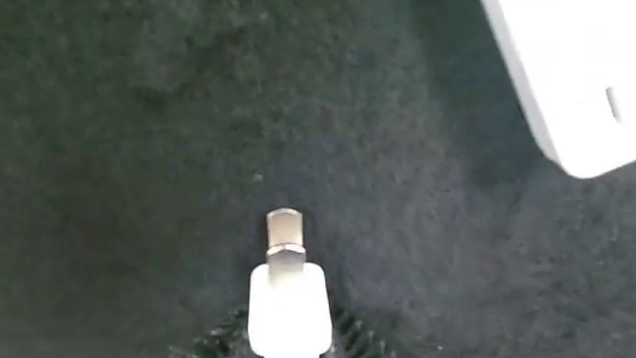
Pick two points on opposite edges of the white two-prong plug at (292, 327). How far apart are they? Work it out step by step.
True size ≈ 1.7 cm
Edge pixels: (248, 327), (331, 327)
Size in the image = 331 - 248 = 83 px
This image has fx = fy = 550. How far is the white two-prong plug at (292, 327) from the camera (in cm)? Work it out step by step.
Depth = focal length * true size / size in the image = 550 * 1.7 / 83 = 11.3 cm
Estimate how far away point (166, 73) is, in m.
0.10
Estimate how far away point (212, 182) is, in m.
0.11
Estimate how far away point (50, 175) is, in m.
0.11
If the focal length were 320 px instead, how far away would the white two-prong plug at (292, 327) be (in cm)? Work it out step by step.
Depth = focal length * true size / size in the image = 320 * 1.7 / 83 = 6.6 cm
